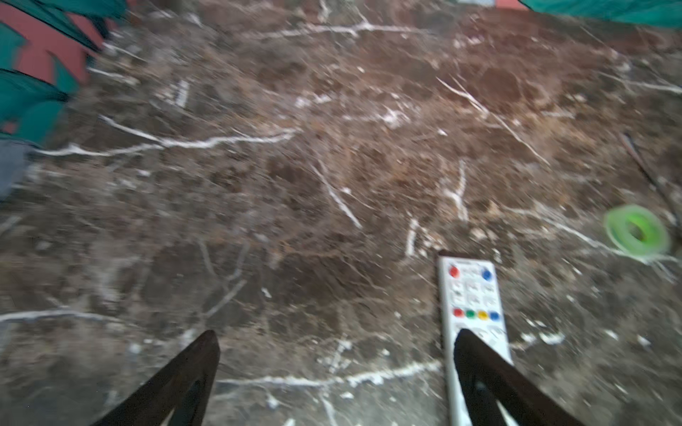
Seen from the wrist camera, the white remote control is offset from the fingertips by 12.5 cm right.
